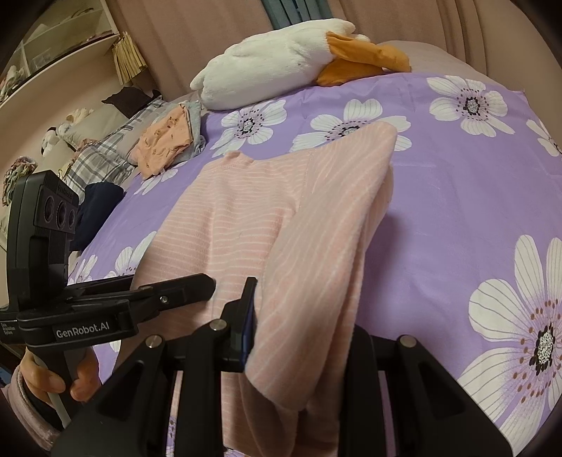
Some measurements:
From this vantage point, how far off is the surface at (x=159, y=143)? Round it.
0.58 metres.
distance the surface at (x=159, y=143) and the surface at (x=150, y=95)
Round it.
1.08 metres.
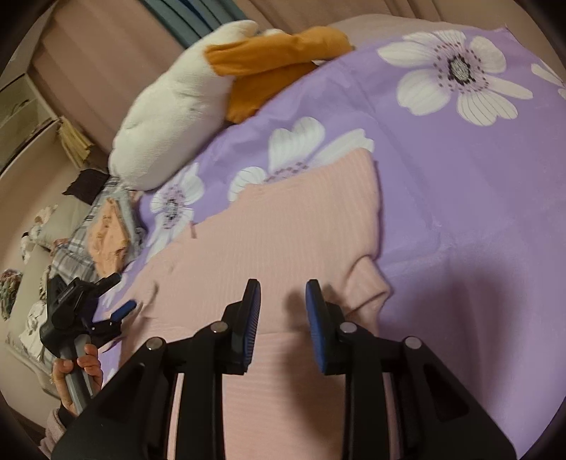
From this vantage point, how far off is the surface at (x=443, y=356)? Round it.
0.08 metres.
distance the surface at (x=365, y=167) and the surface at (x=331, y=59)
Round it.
0.30 metres.
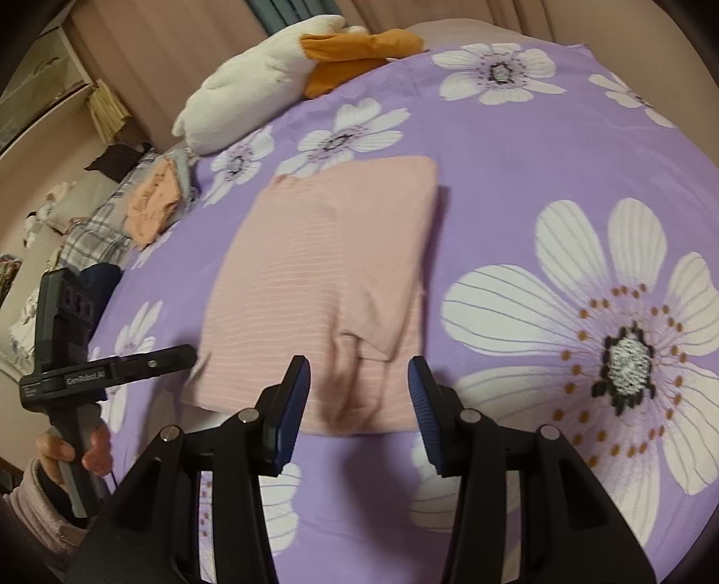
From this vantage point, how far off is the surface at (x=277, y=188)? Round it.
0.28 metres.
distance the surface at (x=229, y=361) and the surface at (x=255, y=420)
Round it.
0.13 metres.
